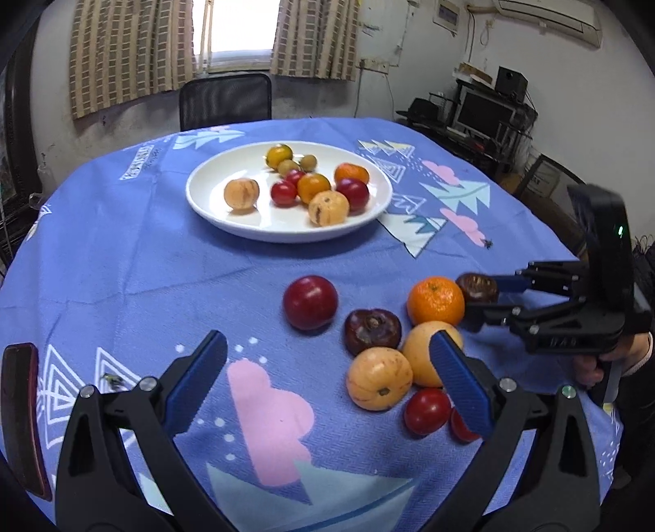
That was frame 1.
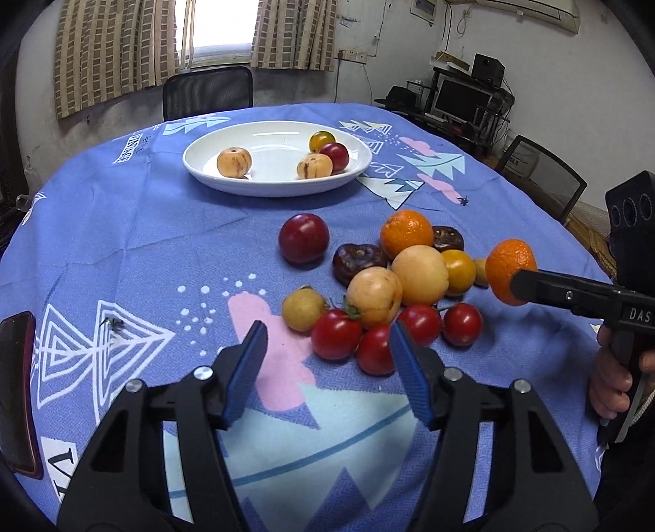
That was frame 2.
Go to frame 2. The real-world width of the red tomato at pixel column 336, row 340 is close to 2.6 centimetres.
